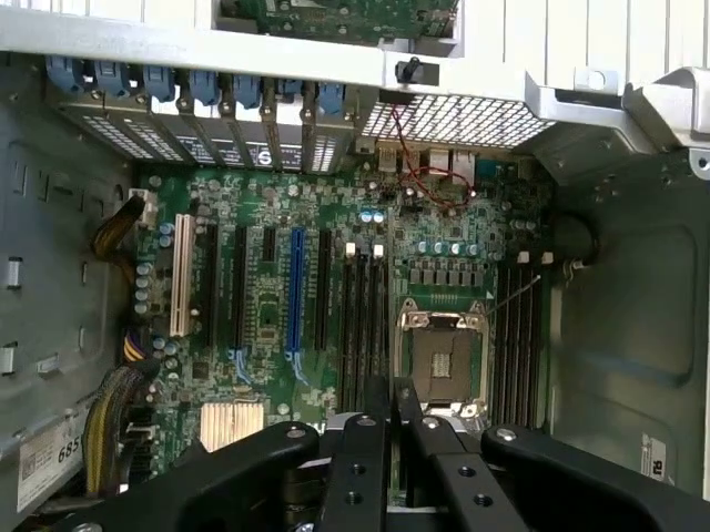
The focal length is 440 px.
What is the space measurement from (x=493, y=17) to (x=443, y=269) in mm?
232

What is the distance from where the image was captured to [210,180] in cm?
32.8

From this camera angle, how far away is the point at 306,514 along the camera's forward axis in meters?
0.100

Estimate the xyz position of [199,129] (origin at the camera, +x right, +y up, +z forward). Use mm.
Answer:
(-87, 79, 242)

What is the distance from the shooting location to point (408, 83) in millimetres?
191

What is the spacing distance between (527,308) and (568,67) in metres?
0.227

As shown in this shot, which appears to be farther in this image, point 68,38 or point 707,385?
point 707,385

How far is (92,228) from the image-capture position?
26.9 cm

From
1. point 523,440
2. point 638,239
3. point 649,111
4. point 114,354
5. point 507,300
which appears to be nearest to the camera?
point 523,440

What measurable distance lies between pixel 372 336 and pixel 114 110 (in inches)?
8.81

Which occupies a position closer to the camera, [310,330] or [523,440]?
[523,440]

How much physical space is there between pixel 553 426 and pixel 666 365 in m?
0.131

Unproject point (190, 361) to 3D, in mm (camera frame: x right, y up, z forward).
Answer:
(-122, -68, 323)

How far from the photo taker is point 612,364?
287 mm

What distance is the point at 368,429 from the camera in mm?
109

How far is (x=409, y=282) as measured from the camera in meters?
0.342

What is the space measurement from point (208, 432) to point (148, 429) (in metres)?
0.042

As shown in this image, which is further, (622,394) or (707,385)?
(622,394)

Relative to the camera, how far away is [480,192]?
35.4 centimetres

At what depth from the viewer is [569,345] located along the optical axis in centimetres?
33.9

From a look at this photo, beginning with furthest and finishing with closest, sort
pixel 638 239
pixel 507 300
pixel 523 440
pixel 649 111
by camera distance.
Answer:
pixel 507 300
pixel 638 239
pixel 649 111
pixel 523 440

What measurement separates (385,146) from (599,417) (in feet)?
0.795

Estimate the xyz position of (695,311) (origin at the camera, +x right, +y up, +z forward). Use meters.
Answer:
(0.175, -0.021, 0.221)
